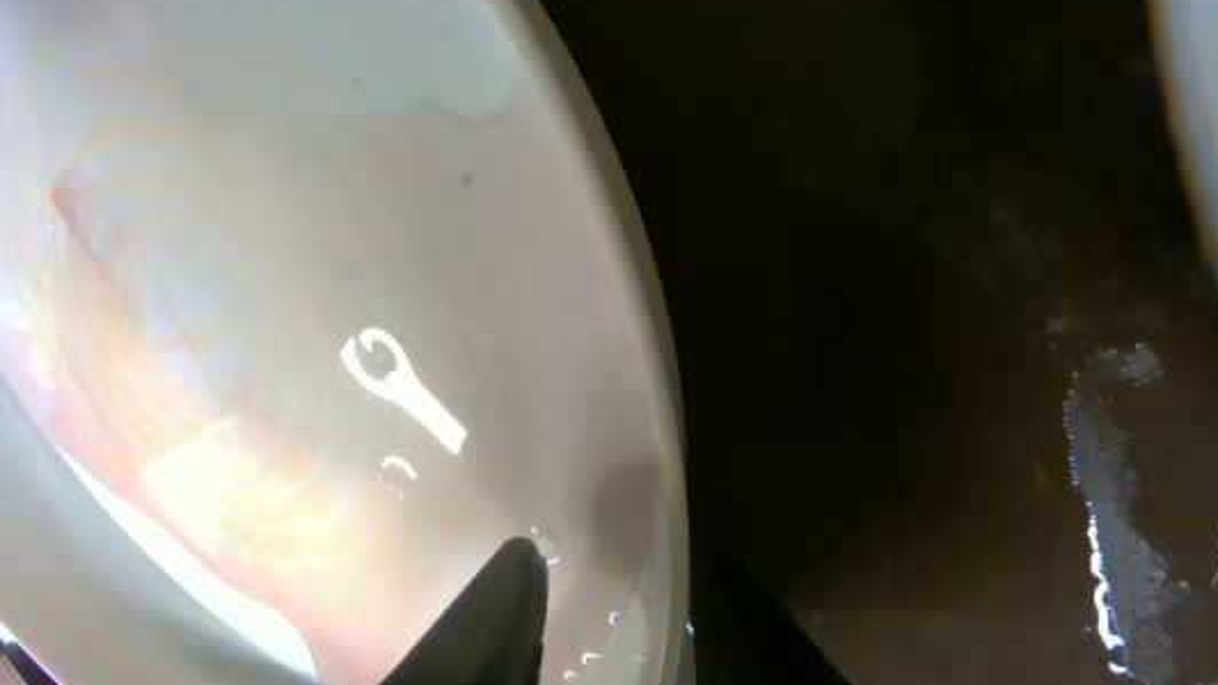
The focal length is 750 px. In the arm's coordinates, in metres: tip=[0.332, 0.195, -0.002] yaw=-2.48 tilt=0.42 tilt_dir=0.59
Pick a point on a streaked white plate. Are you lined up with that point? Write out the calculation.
Streaked white plate: at (252, 168)
Going straight down, the gripper lands at: (631, 550)
Offset right in the image ≈ -0.060 m
Offset up in the image ≈ 0.045 m
Image right, in the arm's axes = (cos(yaw), sin(yaw)) = (cos(-2.48), sin(-2.48)) = (-0.789, -0.614)
Image up, in the arm's axes = (-sin(yaw), cos(yaw)) = (0.614, -0.789)
Move = offset right × image right + offset up × image up = -0.060 × (-0.789, -0.614) + 0.045 × (0.614, -0.789) = (0.075, 0.001) m
Goal = tip + move = (0.332, 0.195) + (0.075, 0.001) = (0.407, 0.196) m
Distance to move = √(0.075² + 0.001²) = 0.075 m
Lined up (within 0.02 m)? 0.075 ≥ 0.02, so no
